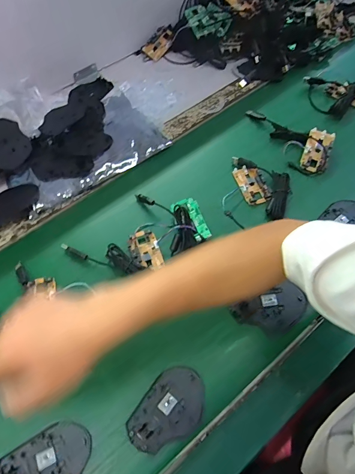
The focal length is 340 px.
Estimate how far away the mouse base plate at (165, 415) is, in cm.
42.9
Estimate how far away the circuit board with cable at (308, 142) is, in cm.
62.9
